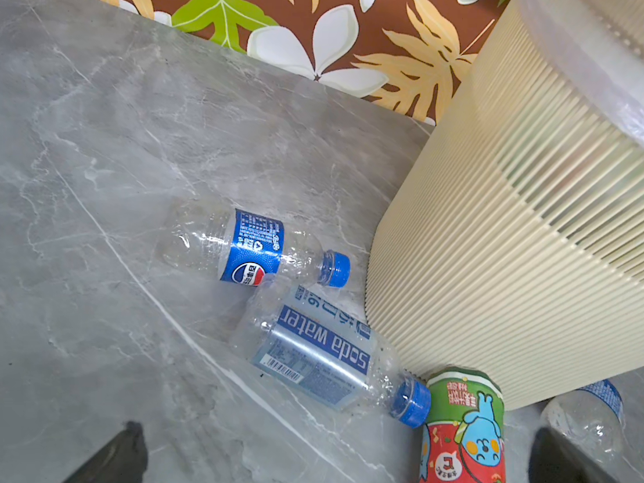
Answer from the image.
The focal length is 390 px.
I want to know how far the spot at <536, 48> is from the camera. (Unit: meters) 0.21 m.
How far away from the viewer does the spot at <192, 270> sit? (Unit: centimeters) 34 cm.
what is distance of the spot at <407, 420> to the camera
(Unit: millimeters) 310 mm.
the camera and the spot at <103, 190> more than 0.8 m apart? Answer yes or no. No.
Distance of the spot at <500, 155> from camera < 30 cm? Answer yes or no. Yes.
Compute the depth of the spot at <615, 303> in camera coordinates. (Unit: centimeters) 23 cm.
